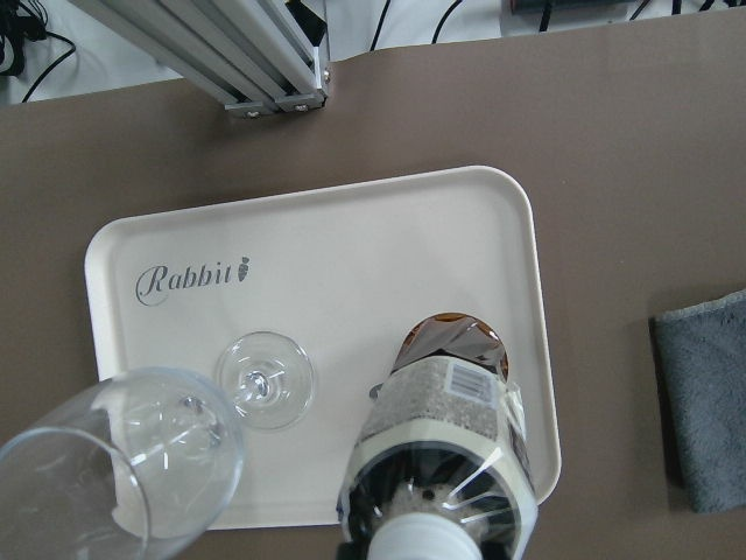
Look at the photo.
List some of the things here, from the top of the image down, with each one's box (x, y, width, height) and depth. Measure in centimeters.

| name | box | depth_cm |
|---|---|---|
| white tray | [85, 167, 476, 361] | 36.5 |
| gray cloth | [653, 290, 93, 223] | 32.2 |
| clear wine glass | [217, 331, 99, 99] | 37.3 |
| clear wine glass | [0, 369, 245, 191] | 18.1 |

